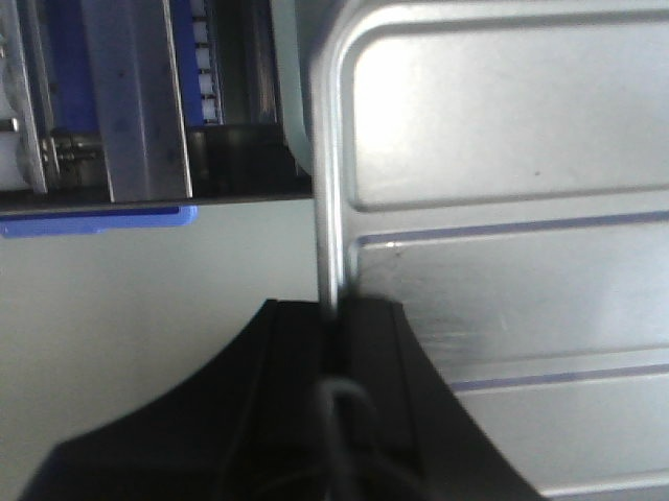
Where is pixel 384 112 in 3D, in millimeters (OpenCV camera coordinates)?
(14, -26, 117)

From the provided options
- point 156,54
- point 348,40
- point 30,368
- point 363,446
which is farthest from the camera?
point 30,368

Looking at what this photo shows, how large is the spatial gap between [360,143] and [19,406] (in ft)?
3.65

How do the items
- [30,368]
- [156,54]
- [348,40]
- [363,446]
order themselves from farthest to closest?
[30,368] → [156,54] → [348,40] → [363,446]

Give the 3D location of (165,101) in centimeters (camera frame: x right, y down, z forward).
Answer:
(-7.8, -6.3, 26.2)

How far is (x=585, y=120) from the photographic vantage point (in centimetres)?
12.0

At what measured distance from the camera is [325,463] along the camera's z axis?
6.9 cm

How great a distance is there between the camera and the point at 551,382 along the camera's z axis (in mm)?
140

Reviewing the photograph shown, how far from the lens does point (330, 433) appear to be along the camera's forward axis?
0.07 m

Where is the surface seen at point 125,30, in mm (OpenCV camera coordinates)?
(-93, -94, 250)

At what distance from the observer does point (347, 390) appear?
0.267 ft

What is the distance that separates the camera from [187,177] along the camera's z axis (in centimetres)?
27.2

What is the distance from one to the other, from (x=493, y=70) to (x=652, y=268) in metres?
0.07

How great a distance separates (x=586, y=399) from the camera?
0.469 feet

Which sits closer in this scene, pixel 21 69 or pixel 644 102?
pixel 644 102

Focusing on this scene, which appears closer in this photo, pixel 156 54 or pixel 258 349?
pixel 258 349

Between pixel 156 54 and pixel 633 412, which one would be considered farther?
pixel 156 54

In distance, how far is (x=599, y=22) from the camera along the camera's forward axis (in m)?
0.12

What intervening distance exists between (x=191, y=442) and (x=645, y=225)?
12.0 cm

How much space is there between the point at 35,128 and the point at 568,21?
0.821ft

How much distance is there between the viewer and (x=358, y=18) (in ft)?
0.35

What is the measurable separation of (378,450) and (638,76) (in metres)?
0.10
